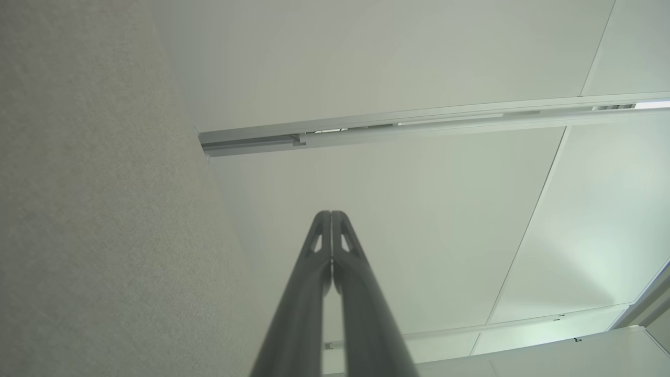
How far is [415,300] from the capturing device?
102.4 centimetres

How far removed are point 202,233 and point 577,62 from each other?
2.766 feet

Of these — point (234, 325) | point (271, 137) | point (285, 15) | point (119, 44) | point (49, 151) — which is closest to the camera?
point (49, 151)

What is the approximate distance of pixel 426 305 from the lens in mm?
1040

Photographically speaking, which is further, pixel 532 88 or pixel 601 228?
pixel 601 228

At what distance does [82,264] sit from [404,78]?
0.637 meters

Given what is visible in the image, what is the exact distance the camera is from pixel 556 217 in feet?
2.643

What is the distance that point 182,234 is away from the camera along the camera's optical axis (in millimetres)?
279

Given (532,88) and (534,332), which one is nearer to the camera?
(532,88)

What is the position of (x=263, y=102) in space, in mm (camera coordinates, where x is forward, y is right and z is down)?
(627, -179, -242)

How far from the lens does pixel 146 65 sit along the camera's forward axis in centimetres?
25.7

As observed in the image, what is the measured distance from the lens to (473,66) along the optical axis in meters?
0.576

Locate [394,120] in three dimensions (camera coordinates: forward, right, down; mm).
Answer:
(649, 151, -205)

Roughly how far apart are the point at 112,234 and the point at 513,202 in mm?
929

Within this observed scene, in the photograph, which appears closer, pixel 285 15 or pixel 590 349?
pixel 285 15

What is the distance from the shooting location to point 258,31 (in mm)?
548

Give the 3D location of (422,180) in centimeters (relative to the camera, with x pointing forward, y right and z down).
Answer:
(73.8, 25.0, -5.8)

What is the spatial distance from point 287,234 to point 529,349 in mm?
1342

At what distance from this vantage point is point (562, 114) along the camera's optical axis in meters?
0.616

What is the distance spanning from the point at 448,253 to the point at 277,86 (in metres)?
0.759

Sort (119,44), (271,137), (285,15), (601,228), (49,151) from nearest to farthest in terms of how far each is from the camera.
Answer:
(49,151) < (119,44) < (285,15) < (271,137) < (601,228)

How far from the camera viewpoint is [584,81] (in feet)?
1.909

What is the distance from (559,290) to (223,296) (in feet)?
4.179
